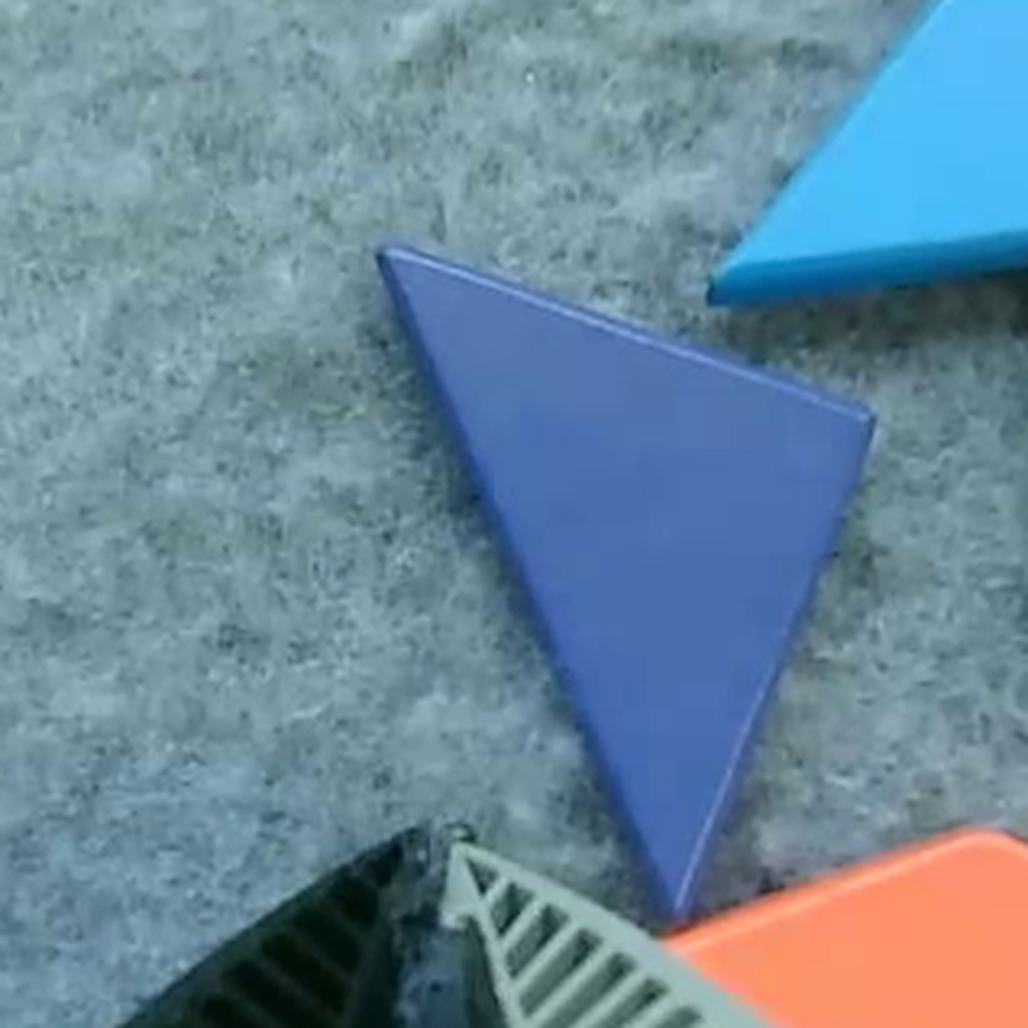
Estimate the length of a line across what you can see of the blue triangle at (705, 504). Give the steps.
Actual size ≈ 3.2 cm
Edge pixels: (525, 585), (868, 433)
Size in pixels = √((868 − 525)² + (585 − 433)²) = 375 px
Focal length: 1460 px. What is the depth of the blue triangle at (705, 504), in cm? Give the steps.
Depth = focal length × actual size ÷ size in pixels = 1460 × 3.2 ÷ 375 = 12.5 cm
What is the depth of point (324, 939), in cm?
11.3
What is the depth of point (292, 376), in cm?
14.0
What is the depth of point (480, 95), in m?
0.140
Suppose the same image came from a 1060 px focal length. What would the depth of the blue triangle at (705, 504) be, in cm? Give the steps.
Depth = focal length × actual size ÷ size in pixels = 1060 × 3.2 ÷ 375 = 9.0 cm
